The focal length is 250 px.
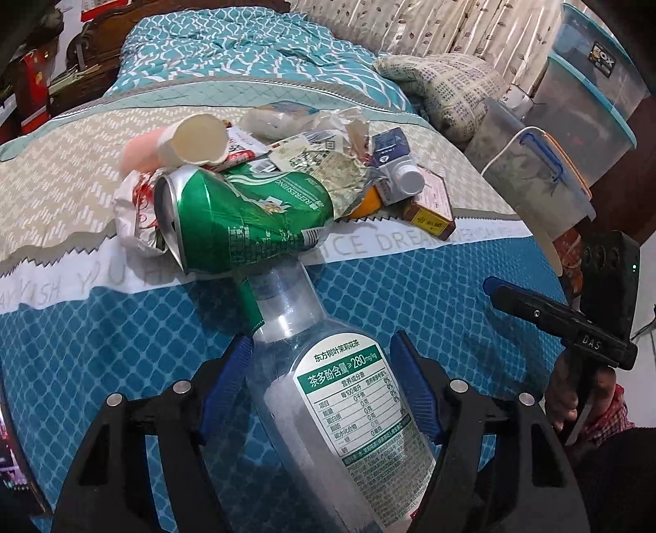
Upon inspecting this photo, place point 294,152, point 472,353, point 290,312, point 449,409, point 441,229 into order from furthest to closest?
point 441,229
point 294,152
point 472,353
point 290,312
point 449,409

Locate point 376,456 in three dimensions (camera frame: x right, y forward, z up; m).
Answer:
(0.021, 0.075, -0.068)

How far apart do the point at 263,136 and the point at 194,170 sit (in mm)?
201

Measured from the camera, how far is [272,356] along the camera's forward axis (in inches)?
4.04

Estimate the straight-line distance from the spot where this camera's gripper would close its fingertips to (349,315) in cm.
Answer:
5.2

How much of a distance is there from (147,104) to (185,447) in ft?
1.527

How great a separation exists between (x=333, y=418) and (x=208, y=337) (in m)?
0.094

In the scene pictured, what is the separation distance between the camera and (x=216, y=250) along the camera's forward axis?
10.4 centimetres

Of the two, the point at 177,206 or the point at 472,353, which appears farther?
the point at 472,353

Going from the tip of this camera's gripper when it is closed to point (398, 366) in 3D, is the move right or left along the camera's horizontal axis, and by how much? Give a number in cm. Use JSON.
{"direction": "right", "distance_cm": 3.3}

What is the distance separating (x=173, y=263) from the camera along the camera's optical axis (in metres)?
0.156

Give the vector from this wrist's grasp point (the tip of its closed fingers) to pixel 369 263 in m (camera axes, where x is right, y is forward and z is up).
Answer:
(0.040, 0.078, 0.045)

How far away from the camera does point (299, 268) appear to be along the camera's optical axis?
13.2 cm

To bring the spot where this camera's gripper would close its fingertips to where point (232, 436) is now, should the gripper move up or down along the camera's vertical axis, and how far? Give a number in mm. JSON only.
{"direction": "down", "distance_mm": 55}

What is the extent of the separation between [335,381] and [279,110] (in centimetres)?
30.5

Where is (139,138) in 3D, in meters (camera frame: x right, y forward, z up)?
(-0.145, 0.139, 0.110)

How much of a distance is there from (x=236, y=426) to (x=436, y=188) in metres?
0.320

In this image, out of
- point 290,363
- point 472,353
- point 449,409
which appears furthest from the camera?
point 472,353

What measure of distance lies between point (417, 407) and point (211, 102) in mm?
468

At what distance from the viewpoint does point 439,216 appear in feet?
0.801

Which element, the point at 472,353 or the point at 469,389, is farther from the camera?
the point at 472,353

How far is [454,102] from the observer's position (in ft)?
1.766

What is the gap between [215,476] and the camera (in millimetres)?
98

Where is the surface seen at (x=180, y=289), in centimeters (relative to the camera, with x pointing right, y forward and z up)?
(-9.4, 14.9, -0.9)

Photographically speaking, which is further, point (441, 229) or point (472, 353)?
point (441, 229)

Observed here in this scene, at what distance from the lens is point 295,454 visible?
0.266ft

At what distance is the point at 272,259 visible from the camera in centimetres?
12.6
